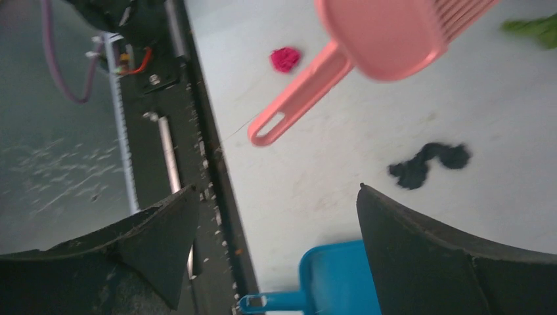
<question>Who's closer to the camera, the spot at [36, 156] or the spot at [303, 168]? Answer in JSON.</question>
<answer>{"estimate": "spot at [303, 168]"}</answer>
<question>What depth would a depth sensor at the camera report for the black scrap at [412, 172], in m? Answer in JSON.</question>
<answer>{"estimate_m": 0.323}</answer>
<question>What's the camera's distance to the spot at [534, 165], in m? Answer in JSON.</question>
<answer>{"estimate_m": 0.307}</answer>
